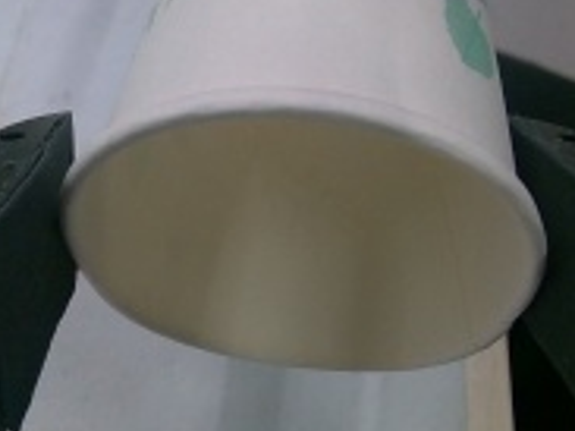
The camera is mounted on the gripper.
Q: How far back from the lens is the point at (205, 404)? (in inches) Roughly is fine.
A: 7 in
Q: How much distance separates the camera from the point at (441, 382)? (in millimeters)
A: 184 mm
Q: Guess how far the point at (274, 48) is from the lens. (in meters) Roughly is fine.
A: 0.07 m
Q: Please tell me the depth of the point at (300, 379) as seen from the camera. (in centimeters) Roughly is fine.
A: 18 cm
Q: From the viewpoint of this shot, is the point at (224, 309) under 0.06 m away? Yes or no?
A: No
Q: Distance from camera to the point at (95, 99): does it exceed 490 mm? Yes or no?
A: No
